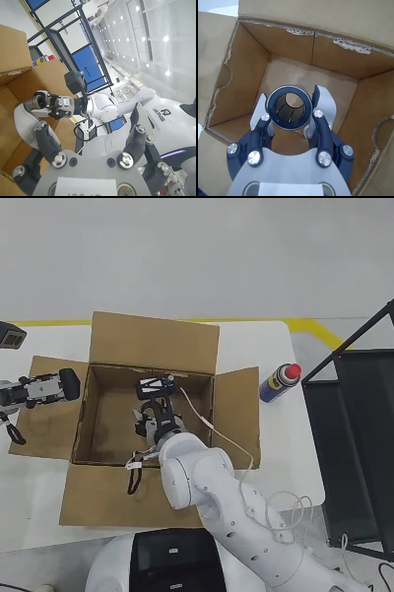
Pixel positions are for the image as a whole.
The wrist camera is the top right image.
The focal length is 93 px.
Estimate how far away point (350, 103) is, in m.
0.26
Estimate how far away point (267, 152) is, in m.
0.06
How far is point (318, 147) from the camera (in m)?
0.06
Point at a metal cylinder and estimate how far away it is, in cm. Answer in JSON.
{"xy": [290, 124], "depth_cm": 9.5}
